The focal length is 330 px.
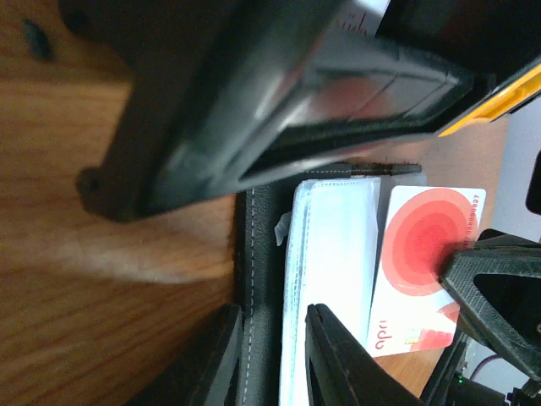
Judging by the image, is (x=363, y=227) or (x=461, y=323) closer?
(x=363, y=227)

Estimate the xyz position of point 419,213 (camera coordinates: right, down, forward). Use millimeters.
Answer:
(67, 4, 145)

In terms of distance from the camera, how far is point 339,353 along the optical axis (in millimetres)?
65

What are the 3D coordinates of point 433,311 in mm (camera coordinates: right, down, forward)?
(83, 54, 164)

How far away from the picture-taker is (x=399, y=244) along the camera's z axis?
0.472 ft

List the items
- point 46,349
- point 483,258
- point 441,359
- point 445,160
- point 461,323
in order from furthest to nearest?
1. point 441,359
2. point 445,160
3. point 461,323
4. point 483,258
5. point 46,349

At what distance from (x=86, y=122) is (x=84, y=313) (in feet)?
0.121

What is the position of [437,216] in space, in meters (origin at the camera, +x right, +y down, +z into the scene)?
(0.078, 0.006, 0.150)

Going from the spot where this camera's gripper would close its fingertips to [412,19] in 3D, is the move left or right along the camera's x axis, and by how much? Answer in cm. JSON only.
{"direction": "right", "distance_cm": 4.3}

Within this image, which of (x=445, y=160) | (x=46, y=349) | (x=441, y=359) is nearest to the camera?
(x=46, y=349)

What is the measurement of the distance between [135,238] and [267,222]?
0.038 metres

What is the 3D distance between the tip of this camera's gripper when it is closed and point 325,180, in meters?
0.046

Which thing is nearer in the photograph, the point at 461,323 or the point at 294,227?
the point at 294,227

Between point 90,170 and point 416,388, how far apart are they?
373 mm

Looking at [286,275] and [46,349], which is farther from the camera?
[286,275]

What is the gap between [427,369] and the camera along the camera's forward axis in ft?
1.164

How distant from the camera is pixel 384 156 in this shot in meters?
0.169

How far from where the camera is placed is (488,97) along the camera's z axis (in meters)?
0.101

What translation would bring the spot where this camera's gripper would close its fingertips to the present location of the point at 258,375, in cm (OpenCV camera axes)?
(-0.4, 1.9, 0.8)

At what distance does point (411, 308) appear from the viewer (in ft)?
0.517

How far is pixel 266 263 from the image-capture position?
0.325ft

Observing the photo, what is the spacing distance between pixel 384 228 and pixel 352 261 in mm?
24

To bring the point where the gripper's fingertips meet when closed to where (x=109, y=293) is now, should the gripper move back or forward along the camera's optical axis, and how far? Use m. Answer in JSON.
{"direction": "back", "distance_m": 0.027}

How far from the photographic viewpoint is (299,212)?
0.098 meters

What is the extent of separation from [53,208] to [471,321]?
7.59 inches

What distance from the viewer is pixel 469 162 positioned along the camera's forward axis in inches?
14.07
